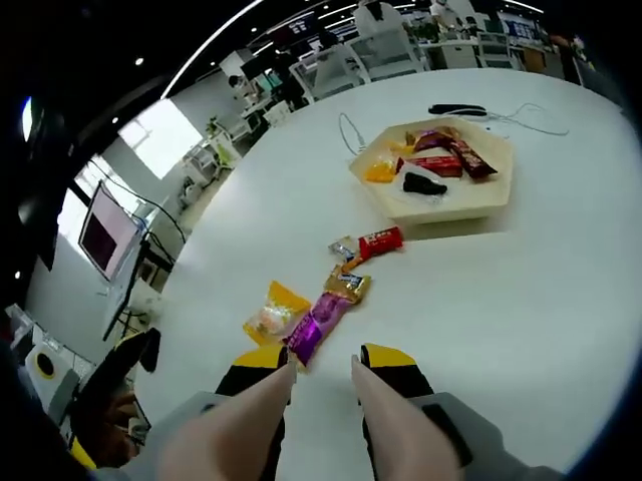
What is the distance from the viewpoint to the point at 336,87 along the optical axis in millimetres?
1457

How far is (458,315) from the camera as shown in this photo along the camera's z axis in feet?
0.446

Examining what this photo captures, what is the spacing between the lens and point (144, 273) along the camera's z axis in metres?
2.889

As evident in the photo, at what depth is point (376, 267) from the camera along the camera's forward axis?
0.199m

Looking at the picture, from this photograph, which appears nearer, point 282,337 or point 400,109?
point 282,337

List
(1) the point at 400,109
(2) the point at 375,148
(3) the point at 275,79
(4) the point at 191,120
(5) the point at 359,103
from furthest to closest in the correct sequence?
1. (4) the point at 191,120
2. (3) the point at 275,79
3. (5) the point at 359,103
4. (1) the point at 400,109
5. (2) the point at 375,148

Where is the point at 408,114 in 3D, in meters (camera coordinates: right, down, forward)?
(0.174, -0.276, 0.351)

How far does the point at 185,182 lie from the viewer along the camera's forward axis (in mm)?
3983

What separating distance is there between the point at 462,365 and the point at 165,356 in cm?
44.8

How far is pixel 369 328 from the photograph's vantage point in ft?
0.548

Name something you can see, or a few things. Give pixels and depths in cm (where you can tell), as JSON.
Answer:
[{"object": "red wrapped bar", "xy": [379, 241], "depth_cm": 19.9}, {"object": "white table", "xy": [522, 302]}, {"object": "pale round sweet", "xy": [271, 313], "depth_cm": 20.1}, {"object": "small gold wrapper", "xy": [349, 285], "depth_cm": 19.1}, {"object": "purple foil-wrapped sweet", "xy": [319, 323], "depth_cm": 17.3}, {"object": "pale hexagonal wooden tray", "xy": [441, 210], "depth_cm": 16.1}]

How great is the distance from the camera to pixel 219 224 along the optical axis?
43.8 cm

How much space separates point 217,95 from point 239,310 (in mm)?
6514

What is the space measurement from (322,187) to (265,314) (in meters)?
0.208

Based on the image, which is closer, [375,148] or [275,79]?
[375,148]

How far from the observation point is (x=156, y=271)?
2.877m

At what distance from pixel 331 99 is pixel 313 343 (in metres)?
0.842

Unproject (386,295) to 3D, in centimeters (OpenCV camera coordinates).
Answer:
(5.4, 4.2, 17.7)
